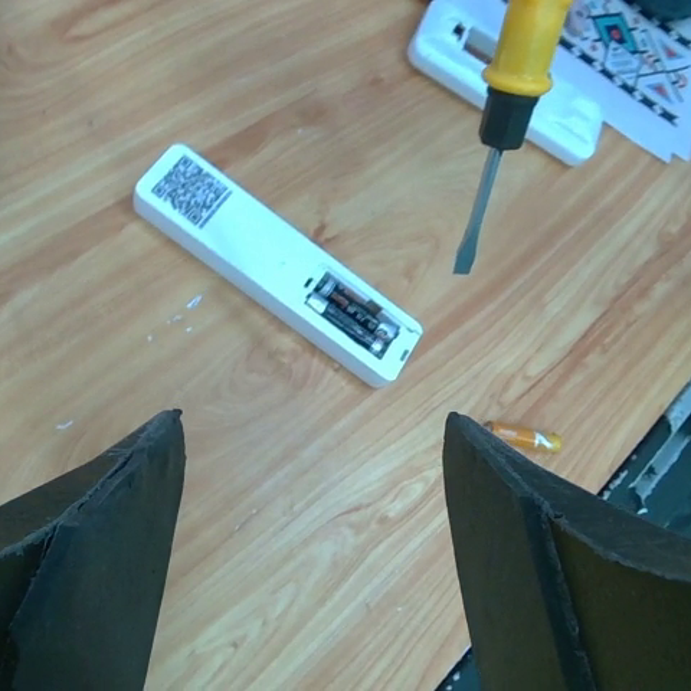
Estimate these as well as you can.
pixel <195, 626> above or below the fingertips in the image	Below.
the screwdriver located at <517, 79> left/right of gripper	Right.
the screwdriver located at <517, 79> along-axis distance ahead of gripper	3.0 in.
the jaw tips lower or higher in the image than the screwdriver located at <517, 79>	Lower.
